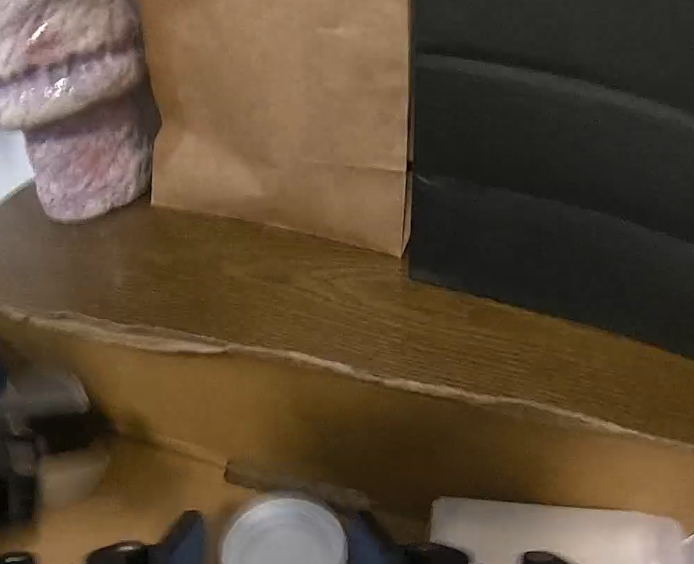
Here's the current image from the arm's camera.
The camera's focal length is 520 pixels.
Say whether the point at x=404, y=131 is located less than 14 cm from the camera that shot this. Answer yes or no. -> No.
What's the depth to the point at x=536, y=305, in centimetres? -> Around 27.5 cm.
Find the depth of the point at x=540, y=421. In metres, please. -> 0.132 m, roughly.
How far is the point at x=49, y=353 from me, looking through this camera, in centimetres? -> Maybe 18.6 cm.
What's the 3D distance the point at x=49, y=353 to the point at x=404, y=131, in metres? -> About 0.211 m apart.
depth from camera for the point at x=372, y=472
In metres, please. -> The camera is 0.164 m from the point at x=372, y=472.
